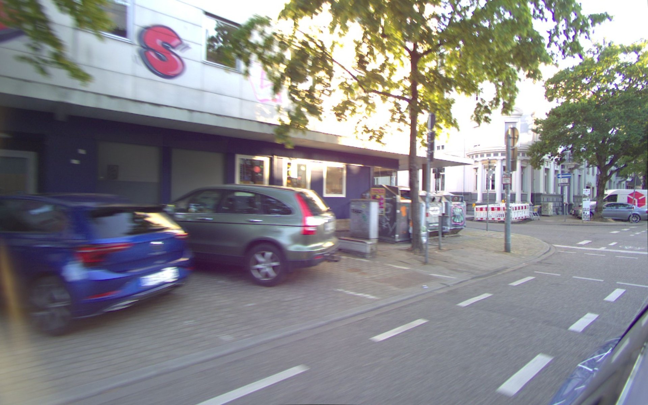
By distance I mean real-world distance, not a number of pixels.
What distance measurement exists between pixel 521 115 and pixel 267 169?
79.7 ft

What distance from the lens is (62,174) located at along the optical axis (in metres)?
7.91

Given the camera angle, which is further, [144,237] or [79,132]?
[79,132]

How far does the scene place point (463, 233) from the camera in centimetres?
1293

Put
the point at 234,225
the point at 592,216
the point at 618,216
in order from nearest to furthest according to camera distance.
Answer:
the point at 234,225 → the point at 592,216 → the point at 618,216

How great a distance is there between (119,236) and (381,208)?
8252mm

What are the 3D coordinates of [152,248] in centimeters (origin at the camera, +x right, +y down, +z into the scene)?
(-205, 59, 412)

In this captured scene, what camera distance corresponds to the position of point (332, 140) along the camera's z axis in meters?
11.2

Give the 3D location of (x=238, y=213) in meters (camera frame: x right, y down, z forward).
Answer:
(-1.59, 0.28, 6.51)

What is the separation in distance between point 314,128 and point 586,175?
131ft

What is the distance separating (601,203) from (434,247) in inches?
853

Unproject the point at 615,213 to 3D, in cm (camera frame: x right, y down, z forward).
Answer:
(2176, 108, 2466)

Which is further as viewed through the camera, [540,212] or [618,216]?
[540,212]

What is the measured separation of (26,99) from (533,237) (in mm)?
15661

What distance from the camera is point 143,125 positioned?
9005 millimetres

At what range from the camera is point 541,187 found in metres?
29.0

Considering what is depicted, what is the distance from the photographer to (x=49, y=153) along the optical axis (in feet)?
25.4

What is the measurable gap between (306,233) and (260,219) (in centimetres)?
86

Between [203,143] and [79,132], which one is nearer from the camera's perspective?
[79,132]

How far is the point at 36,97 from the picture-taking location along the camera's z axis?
6.43 m

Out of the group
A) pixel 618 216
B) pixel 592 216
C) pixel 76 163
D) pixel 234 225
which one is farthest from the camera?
pixel 618 216

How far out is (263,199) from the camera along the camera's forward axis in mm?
5786

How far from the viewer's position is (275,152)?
11634 mm
